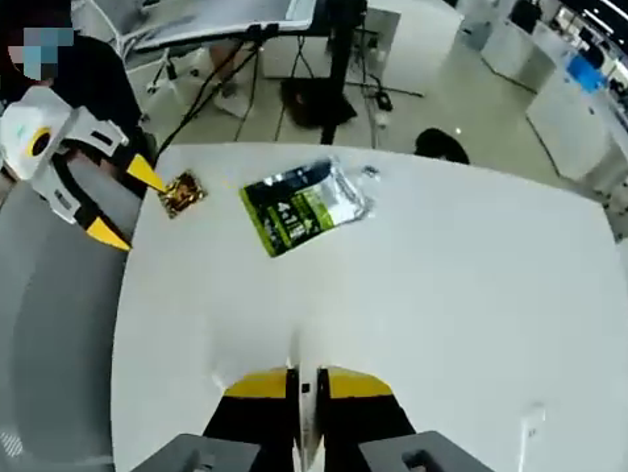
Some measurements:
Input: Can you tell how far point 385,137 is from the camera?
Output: 154.5 cm
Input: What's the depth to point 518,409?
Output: 26.7 cm
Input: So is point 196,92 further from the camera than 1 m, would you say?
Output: yes
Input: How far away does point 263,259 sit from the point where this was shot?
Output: 33.9 cm
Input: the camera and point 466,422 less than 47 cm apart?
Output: yes
